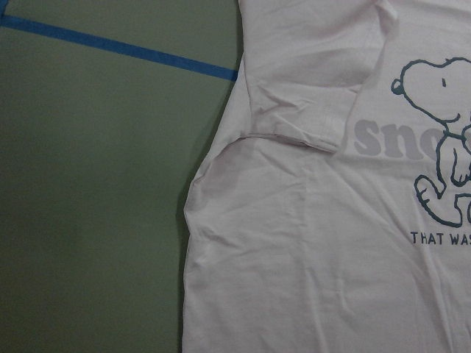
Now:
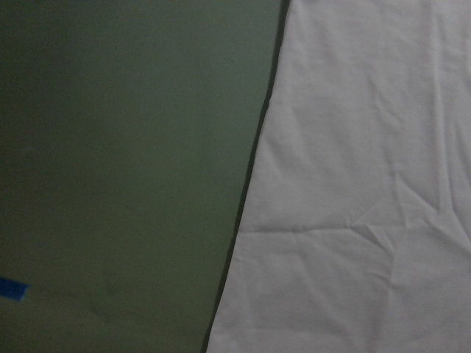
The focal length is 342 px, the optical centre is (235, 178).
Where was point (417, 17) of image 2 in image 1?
[292, 275]
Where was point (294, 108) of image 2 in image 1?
out of view
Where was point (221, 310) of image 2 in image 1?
out of view
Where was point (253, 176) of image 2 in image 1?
out of view
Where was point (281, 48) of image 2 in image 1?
[182, 336]
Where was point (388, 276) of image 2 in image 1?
out of view
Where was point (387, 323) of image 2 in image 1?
out of view
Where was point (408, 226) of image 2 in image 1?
out of view
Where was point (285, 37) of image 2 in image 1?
[185, 326]
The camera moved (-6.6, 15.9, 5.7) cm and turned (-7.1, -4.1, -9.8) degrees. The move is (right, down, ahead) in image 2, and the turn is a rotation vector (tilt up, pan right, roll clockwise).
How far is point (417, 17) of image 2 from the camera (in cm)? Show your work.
In image 1: (292, 275)
Lens distortion: small
Without the rotation = (292, 275) rotated by (7.1, 4.1, 9.8) degrees = (302, 242)
Parallax in y = 242 - 17 = 225 px
Pixels from centre = 242 - 178 = 64 px
Depth = (focal length * move down - pixels from centre * move ahead) / parallax = (342 * 15.9 - 64 * 5.7) / 225 = (5437.8 - 364.8) / 225 = 5073 / 225 = 22.5 cm
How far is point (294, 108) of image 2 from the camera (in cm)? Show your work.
In image 1: out of view, so can't triangulate
Estimated depth ≈ 21.3 cm
